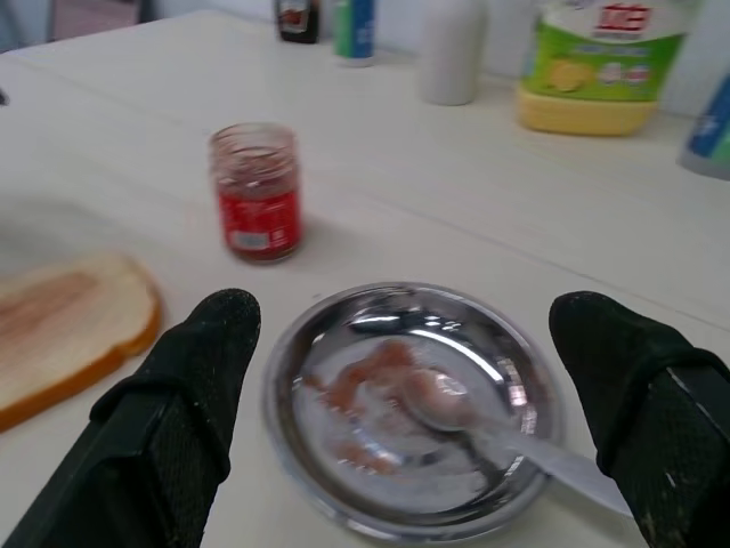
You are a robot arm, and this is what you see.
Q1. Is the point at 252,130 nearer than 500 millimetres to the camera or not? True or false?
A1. True.

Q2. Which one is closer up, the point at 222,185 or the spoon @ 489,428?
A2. The spoon @ 489,428.

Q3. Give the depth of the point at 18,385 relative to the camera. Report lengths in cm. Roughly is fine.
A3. 24 centimetres.

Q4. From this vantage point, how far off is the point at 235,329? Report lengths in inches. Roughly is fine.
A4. 3 inches.

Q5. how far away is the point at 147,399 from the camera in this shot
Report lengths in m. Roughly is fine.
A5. 0.06 metres.

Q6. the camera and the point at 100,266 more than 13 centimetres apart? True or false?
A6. True.

